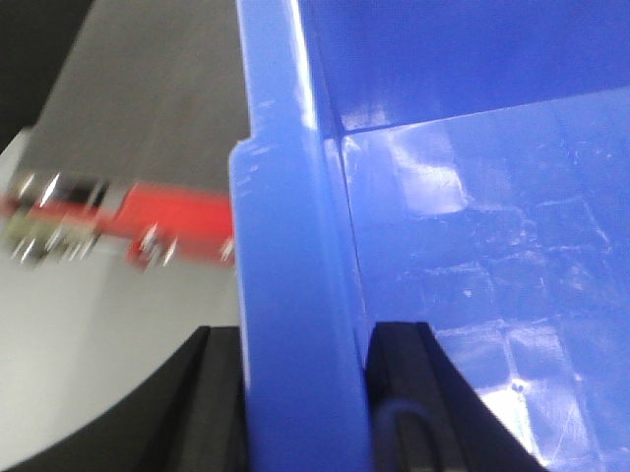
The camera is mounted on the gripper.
Q: Along the viewing direction, how far away is the surface at (586, 303)? A rough figure will do.
A: ~262mm
Q: Say the depth of the surface at (502, 29). A rough figure will do.
A: ~237mm
Q: If I'm looking through this camera, how far away is the surface at (598, 246)? A rough figure will do.
A: ~271mm
